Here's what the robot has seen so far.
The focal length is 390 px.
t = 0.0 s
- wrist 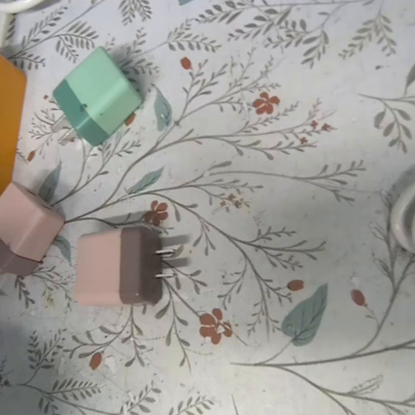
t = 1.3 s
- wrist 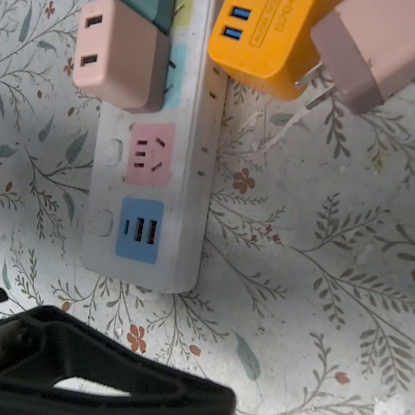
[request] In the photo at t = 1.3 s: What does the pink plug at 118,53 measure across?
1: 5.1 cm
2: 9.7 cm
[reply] 1: 5.1 cm
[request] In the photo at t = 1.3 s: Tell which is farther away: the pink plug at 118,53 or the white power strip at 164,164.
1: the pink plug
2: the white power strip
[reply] 2: the white power strip
